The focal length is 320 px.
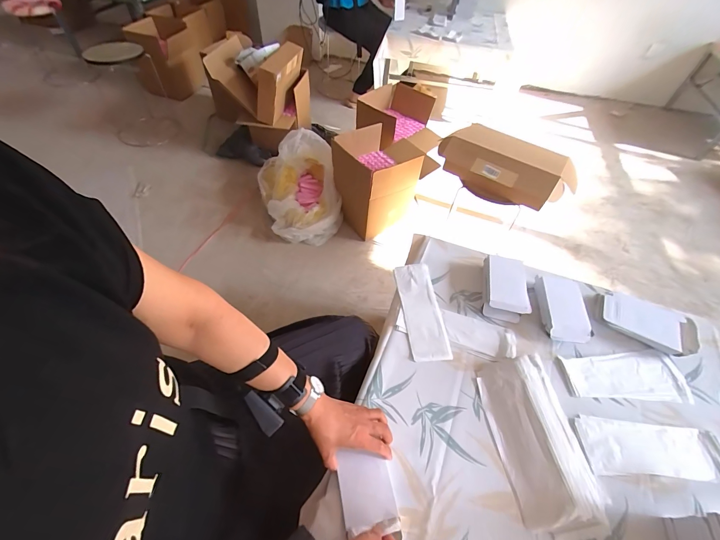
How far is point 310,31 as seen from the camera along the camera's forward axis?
2384 mm

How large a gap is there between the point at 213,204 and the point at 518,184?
145.2cm

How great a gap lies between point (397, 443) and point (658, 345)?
0.637 meters

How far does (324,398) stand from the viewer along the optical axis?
0.519 m

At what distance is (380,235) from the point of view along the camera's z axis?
1.545m

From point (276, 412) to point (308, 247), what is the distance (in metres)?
1.099

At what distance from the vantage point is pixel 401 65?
7.173 feet

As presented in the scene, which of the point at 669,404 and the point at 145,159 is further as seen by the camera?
the point at 145,159

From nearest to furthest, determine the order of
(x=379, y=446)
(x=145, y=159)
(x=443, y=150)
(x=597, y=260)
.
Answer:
1. (x=379, y=446)
2. (x=443, y=150)
3. (x=597, y=260)
4. (x=145, y=159)

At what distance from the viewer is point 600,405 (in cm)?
66.2

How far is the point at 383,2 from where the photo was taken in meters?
2.069

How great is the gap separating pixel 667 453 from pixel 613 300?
323mm

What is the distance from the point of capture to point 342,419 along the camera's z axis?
517 millimetres

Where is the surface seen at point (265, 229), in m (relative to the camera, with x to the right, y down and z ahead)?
(-0.474, -0.202, 1.624)

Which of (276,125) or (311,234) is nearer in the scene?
(311,234)

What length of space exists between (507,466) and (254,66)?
6.308 ft

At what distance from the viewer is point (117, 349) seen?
25.2cm

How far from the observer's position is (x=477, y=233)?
5.774ft

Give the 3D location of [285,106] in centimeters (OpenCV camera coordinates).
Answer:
(-40.1, -88.4, 175.3)

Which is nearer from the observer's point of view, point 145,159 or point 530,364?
point 530,364

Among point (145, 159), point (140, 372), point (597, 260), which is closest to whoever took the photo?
point (140, 372)

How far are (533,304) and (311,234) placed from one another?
96.7 cm

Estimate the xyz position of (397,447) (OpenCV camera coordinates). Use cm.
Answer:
(6.7, 32.1, 58.5)
